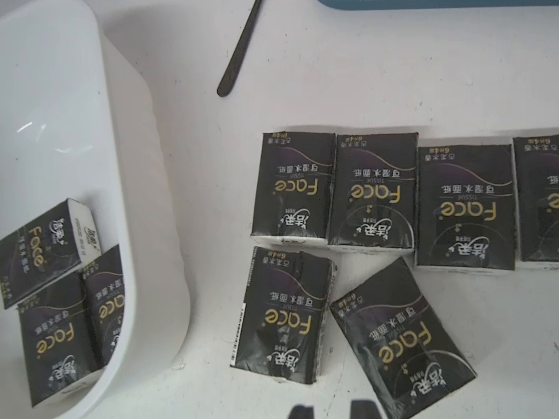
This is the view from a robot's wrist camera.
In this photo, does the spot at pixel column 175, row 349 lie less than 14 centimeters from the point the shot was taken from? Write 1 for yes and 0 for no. 0
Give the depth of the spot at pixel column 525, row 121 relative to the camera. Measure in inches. 7.4 inches
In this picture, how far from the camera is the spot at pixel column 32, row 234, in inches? 9.5 inches
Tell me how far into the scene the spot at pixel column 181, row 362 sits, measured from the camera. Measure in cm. 21.0 centimeters
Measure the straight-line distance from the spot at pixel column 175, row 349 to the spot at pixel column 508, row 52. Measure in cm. 26.0 centimeters
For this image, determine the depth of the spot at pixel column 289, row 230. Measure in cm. 18.6 centimeters
